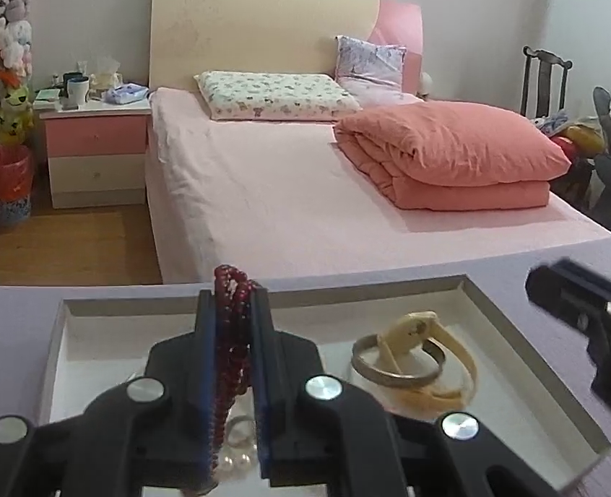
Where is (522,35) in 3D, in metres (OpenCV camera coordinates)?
(1.619, -1.436, 2.636)

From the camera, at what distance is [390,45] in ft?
7.08

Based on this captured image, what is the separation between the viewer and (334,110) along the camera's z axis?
1.78 metres

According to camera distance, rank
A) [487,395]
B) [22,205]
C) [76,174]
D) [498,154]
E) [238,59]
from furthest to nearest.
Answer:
[238,59] > [76,174] > [22,205] > [498,154] > [487,395]

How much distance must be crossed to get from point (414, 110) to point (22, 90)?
158.6 cm

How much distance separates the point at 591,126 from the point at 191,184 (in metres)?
2.06

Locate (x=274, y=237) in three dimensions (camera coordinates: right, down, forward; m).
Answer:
(-0.072, -0.026, 1.022)

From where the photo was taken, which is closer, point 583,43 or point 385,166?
point 385,166

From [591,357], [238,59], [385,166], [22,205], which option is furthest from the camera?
[238,59]

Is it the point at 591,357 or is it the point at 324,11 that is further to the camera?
the point at 324,11

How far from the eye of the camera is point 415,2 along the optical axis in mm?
2210

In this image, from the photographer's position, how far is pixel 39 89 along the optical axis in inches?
66.47

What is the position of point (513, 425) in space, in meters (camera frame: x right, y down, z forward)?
(0.151, 0.127, 0.274)

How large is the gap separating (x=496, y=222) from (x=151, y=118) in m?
1.35

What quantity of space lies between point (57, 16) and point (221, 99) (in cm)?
90.1

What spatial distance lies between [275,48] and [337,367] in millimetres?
1983

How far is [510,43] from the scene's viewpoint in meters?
2.63

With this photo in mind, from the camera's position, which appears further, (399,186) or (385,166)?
(385,166)

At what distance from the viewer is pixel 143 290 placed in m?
0.30

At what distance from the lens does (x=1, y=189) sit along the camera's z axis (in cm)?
143.1

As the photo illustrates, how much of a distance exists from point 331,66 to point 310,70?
4.63 inches

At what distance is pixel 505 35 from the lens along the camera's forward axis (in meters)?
2.58

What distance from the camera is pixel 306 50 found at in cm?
204.8
